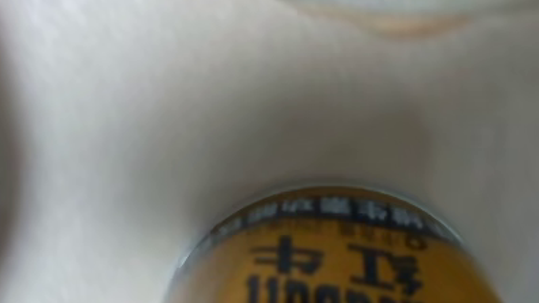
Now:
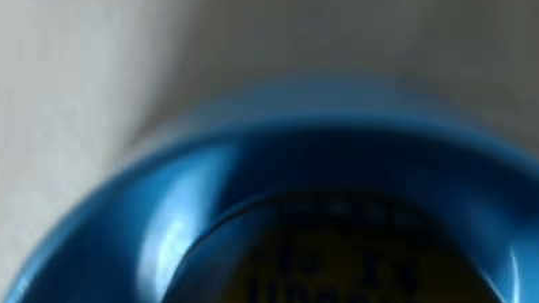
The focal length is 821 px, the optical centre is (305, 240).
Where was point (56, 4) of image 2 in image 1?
out of view
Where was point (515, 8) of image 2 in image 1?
out of view
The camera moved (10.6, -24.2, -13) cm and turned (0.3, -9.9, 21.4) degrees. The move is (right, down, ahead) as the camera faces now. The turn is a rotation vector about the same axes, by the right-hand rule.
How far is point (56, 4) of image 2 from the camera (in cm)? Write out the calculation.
In image 1: out of view, so can't triangulate
Depth ≈ 16.1 cm
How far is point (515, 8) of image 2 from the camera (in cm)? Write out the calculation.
In image 1: out of view, so can't triangulate
Depth ≈ 16.2 cm
